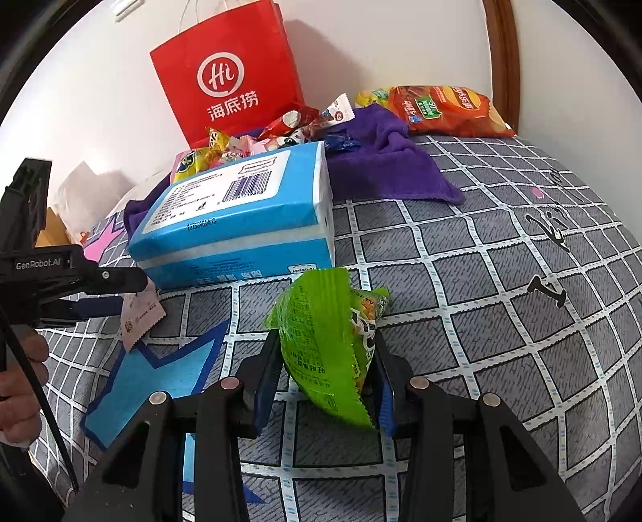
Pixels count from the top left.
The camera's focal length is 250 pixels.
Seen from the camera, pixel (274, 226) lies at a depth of 13 centimeters.
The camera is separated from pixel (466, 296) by 13 centimeters.
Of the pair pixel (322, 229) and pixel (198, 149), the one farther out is pixel (198, 149).
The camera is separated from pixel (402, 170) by 19 centimeters.
